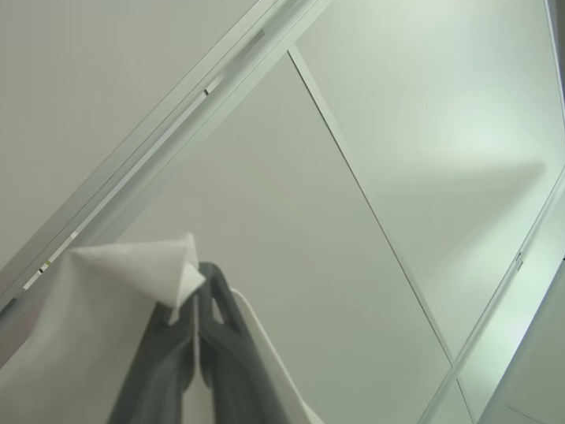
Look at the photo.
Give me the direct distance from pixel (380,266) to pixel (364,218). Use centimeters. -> 12.3 cm.
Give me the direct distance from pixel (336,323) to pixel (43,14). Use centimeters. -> 64.5 cm.
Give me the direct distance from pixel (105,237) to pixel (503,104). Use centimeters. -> 90.4 cm.
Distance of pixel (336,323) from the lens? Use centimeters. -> 73.6 cm.
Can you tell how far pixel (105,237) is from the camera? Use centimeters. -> 41.1 cm.
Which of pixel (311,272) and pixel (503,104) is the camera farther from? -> Pixel (503,104).
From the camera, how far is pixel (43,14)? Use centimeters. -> 32.4 cm.
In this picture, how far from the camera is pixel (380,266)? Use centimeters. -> 78.6 cm.
